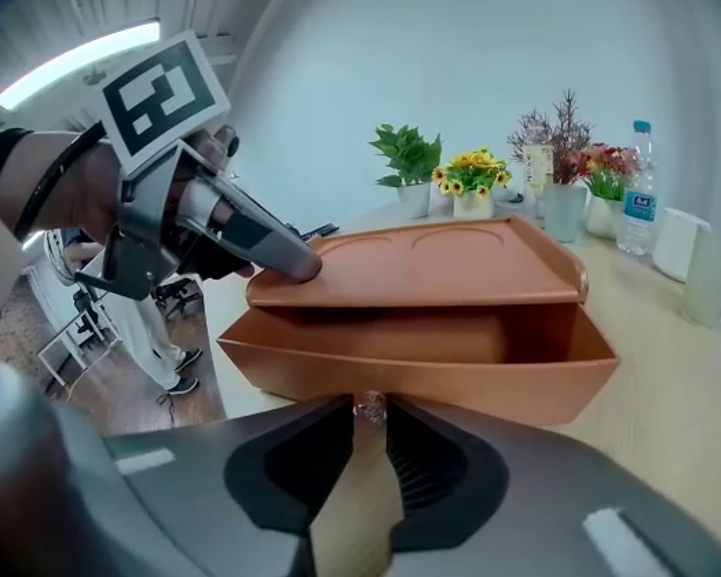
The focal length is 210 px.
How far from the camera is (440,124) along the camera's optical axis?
0.744 metres

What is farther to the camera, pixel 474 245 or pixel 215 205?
pixel 474 245

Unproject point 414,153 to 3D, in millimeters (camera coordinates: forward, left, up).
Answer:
(524, -151, 388)

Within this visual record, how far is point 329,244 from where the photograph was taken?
0.251 m

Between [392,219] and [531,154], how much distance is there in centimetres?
43.1

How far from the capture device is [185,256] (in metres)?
0.155

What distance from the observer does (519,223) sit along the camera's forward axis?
15.9 cm

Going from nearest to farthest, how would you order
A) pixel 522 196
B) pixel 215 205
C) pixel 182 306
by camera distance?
pixel 215 205, pixel 522 196, pixel 182 306

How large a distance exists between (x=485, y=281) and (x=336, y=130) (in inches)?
60.63

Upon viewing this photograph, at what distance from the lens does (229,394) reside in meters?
0.169

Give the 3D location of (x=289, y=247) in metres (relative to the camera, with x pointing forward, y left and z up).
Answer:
(0.141, 0.050, 0.029)

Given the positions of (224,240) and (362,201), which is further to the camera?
(362,201)

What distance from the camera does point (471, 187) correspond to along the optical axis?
0.411 metres

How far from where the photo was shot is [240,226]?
0.385 feet

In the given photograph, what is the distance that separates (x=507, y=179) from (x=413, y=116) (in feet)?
2.385

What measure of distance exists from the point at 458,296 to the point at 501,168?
484mm

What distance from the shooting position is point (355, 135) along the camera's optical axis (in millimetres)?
1122

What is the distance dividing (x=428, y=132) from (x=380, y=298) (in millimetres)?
1044

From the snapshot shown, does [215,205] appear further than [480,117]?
No

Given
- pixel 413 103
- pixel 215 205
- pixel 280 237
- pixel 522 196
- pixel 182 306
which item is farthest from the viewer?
pixel 182 306

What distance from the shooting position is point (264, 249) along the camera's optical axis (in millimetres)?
133

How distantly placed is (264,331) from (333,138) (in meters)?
1.526

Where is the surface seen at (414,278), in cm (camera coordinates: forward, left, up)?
(13.2, -3.5, 0.6)
